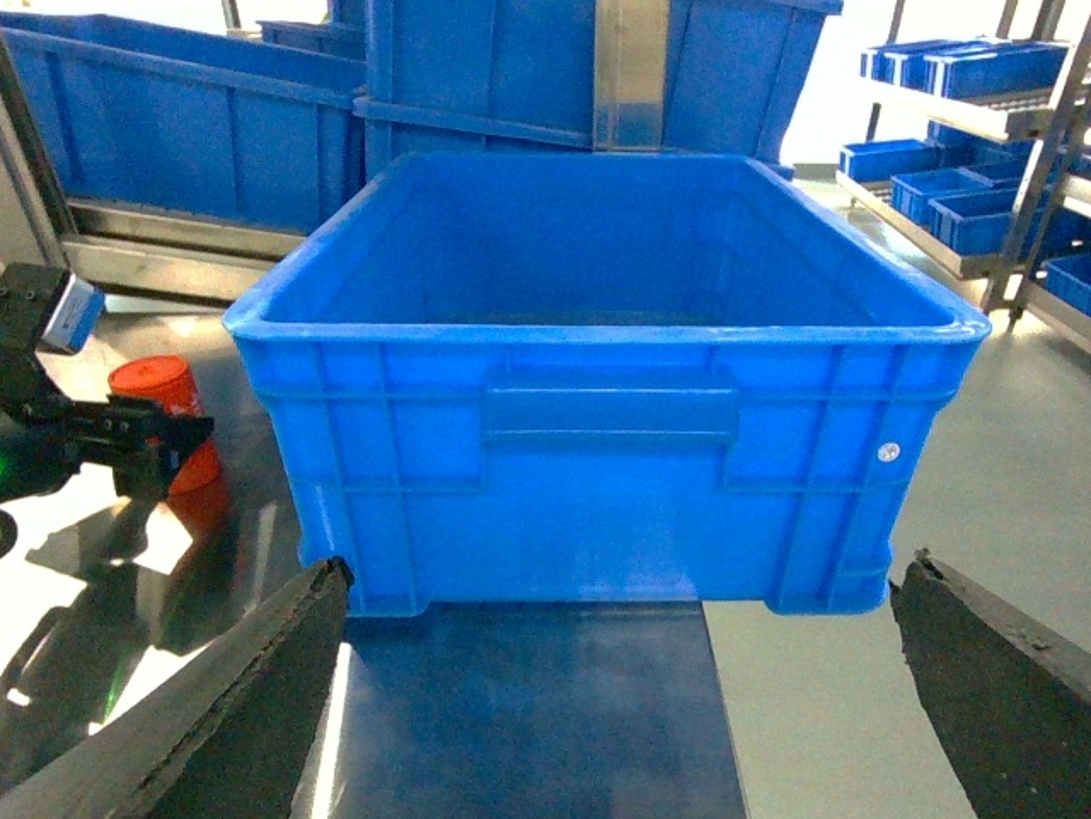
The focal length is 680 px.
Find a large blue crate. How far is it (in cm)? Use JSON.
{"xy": [582, 376], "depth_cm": 28.9}
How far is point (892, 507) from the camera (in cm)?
34.7
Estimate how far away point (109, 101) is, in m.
0.775
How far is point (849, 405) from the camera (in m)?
0.304
